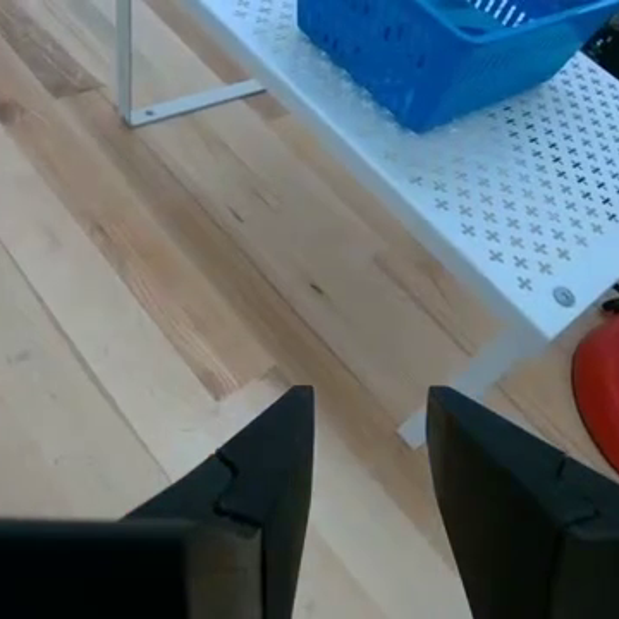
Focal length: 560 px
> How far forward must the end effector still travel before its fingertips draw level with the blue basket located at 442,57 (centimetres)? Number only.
15.0
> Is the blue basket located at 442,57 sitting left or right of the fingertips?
right
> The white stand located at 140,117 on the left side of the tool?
yes
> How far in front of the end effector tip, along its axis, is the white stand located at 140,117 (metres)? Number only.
0.347
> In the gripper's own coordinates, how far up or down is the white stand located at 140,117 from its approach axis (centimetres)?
4.5 up
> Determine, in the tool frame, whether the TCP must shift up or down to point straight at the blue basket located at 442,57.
up
